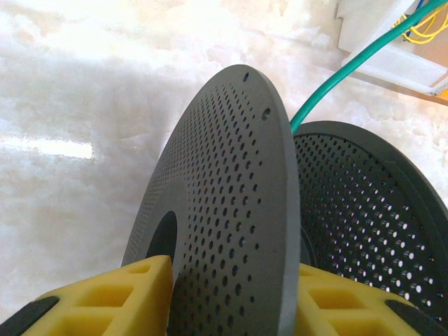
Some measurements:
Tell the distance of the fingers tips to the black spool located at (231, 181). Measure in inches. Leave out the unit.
1.2
